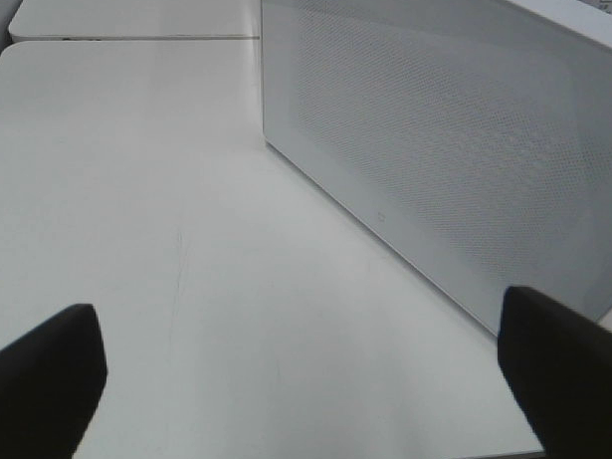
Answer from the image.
> quick check: the spot at pixel (x=494, y=422) or the spot at pixel (x=427, y=275) closer to cam? Answer in a sentence.
Between the spot at pixel (x=494, y=422) and the spot at pixel (x=427, y=275), the one more in the foreground is the spot at pixel (x=494, y=422).
> For this image, determine the depth of the spot at pixel (x=268, y=333). Answer in a sentence.
The camera depth at the spot at pixel (x=268, y=333) is 40.6 cm.
> Which is at less depth: the spot at pixel (x=317, y=66) or the spot at pixel (x=448, y=155)? Answer in a sentence.
Of the spot at pixel (x=317, y=66) and the spot at pixel (x=448, y=155), the shallower in depth is the spot at pixel (x=448, y=155).
> Give me the depth of the spot at pixel (x=334, y=355). Answer in a sentence.
In camera coordinates, the spot at pixel (x=334, y=355) has a depth of 39.5 cm.
> Checking: how far is the spot at pixel (x=415, y=109) from my camera right now? Answer in a sentence.
The estimated depth of the spot at pixel (x=415, y=109) from the camera is 35.2 cm.
> What distance separates the spot at pixel (x=427, y=275) from the spot at pixel (x=448, y=155)? Answer in a sentence.
The distance from the spot at pixel (x=427, y=275) to the spot at pixel (x=448, y=155) is 13.2 cm.
